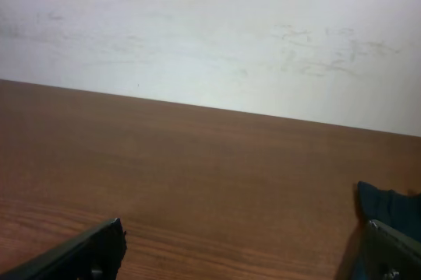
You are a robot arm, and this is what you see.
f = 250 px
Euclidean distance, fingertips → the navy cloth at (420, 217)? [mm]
I'd put it at 351 millimetres.
